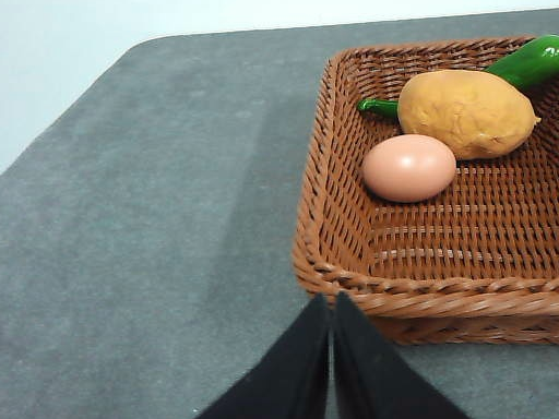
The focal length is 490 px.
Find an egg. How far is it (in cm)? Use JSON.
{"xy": [408, 167], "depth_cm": 30.2}
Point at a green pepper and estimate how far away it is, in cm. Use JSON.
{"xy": [531, 58], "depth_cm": 36.7}
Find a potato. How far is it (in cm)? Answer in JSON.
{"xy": [466, 114], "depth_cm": 32.4}
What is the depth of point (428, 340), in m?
0.24
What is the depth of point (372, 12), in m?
0.68
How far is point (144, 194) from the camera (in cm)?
37.2
